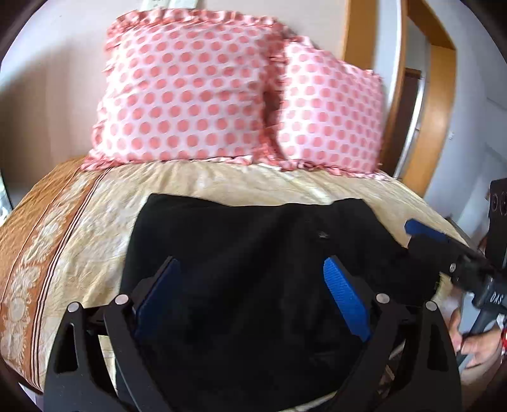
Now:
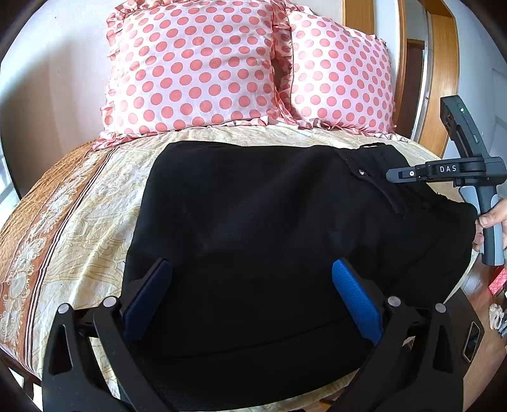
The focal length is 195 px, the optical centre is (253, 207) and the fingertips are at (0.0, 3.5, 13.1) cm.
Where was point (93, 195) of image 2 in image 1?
[82, 231]
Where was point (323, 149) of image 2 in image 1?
[293, 208]
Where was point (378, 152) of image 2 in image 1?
[349, 208]
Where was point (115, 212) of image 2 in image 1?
[103, 256]
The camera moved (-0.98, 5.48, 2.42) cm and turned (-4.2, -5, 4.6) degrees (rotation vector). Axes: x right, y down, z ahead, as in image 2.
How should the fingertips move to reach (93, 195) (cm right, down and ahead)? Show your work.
In image 1: (82, 231)
Lens distortion: too large to triangulate
Depth: about 20.2 cm
Right of the camera: about -21.9 cm
Down from the camera: about -1.7 cm
From the fingertips = (right, down, depth) - fingertips = (-21.9, -1.7, 20.2) - (0.0, 3.5, 13.1) = (-21.9, -5.2, 7.1) cm
Between the fingers? no
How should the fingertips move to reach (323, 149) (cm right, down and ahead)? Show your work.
In image 1: (293, 208)
Lens distortion: too large to triangulate
Depth: about 22.4 cm
Right of the camera: about 8.8 cm
Down from the camera: about -7.2 cm
From the fingertips = (right, down, depth) - fingertips = (8.8, -7.2, 22.4) - (0.0, 3.5, 13.1) = (8.8, -10.7, 9.3) cm
Between the fingers? no
